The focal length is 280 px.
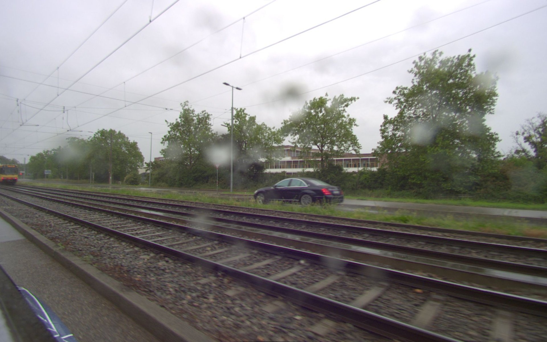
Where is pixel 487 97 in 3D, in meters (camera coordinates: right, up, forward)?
(18.49, 6.00, 24.13)

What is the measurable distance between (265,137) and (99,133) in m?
54.0

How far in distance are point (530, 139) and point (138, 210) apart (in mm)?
44561

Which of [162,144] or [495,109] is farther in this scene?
[162,144]

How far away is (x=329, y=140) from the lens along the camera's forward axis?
31.3m

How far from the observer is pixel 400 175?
29298 mm

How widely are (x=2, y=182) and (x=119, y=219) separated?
5469 cm

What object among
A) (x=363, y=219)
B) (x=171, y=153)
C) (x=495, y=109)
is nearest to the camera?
(x=363, y=219)

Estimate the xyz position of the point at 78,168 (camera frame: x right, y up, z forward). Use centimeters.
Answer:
(-5363, 51, 7978)

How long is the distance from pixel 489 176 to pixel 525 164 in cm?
575

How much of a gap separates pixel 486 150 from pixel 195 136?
3726 cm

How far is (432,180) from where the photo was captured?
88.3 ft

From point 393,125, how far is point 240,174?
68.6ft

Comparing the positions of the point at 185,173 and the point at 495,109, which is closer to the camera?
the point at 495,109

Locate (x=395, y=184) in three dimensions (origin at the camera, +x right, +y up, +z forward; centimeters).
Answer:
(1280, -142, 2890)

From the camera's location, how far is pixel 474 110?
25.3 meters

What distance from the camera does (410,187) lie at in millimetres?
28730

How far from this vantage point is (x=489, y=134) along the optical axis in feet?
84.1

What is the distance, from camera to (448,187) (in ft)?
84.2

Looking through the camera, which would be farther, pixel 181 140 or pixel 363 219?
pixel 181 140

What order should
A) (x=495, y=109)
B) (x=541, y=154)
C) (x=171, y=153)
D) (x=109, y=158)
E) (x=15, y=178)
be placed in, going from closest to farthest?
(x=495, y=109) → (x=541, y=154) → (x=171, y=153) → (x=15, y=178) → (x=109, y=158)

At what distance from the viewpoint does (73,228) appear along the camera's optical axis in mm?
8681

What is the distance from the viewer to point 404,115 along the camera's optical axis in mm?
29838
